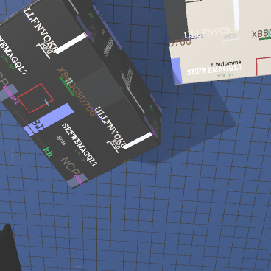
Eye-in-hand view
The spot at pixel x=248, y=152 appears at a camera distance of 39.0 cm.
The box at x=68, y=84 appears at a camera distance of 30.6 cm.
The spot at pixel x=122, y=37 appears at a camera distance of 35.2 cm.
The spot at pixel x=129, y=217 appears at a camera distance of 43.1 cm.
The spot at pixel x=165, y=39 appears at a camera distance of 34.9 cm.
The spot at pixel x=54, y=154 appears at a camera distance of 33.3 cm.
